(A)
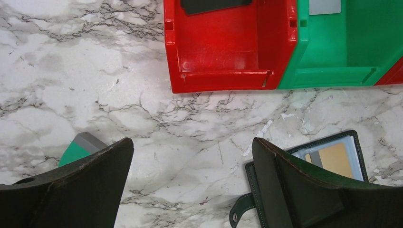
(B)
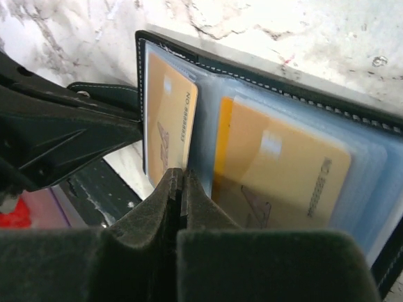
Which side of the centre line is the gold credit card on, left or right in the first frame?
Right
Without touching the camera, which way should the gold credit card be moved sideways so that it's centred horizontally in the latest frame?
Left
